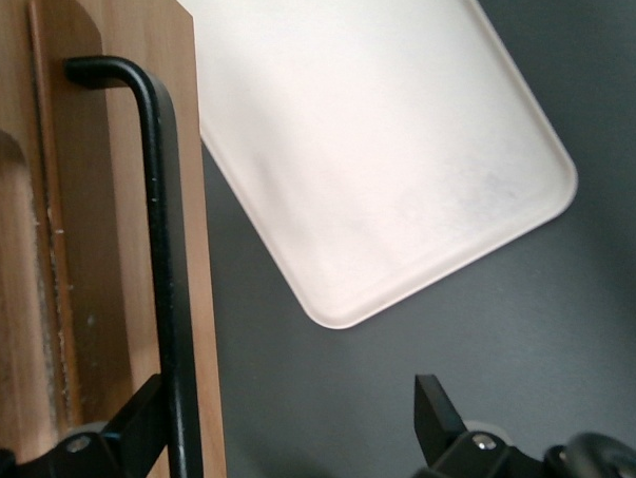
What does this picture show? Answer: A robot gripper's black jaws are near a wooden panel with a long black handle, with a pale, round-cornered tray-like object on a dark grey surface.
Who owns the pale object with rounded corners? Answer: The photo can't tell us who owns it.
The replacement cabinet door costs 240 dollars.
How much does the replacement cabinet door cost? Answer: It costs 240 dollars.
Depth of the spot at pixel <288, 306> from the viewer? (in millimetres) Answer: 411
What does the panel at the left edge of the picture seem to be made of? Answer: Wood
